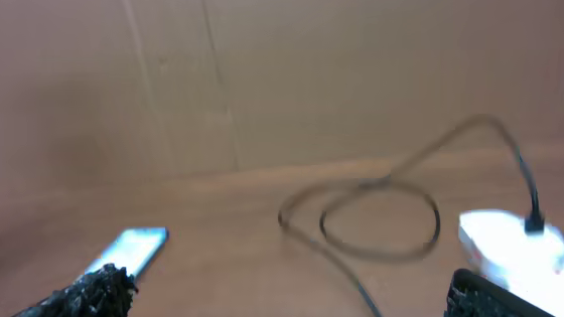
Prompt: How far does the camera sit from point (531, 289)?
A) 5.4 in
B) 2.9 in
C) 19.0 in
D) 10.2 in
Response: D)

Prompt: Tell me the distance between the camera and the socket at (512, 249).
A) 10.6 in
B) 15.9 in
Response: A)

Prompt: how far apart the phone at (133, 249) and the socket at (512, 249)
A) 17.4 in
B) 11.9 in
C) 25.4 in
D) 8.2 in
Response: A)

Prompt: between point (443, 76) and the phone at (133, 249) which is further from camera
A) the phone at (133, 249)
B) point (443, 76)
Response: B)

